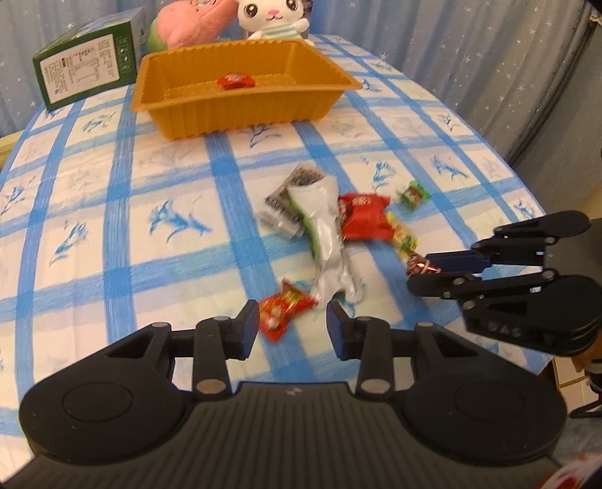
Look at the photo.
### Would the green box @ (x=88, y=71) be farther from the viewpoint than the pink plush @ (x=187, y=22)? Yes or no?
no

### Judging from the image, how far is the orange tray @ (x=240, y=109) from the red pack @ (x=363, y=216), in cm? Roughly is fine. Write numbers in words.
eighteen centimetres

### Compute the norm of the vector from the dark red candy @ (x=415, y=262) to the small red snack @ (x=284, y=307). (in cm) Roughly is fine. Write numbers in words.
eleven centimetres

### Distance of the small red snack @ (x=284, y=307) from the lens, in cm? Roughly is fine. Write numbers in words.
twenty centimetres

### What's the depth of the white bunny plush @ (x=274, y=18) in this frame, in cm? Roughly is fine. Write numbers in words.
thirty-nine centimetres

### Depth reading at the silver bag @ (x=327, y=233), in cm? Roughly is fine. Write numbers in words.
twenty-three centimetres

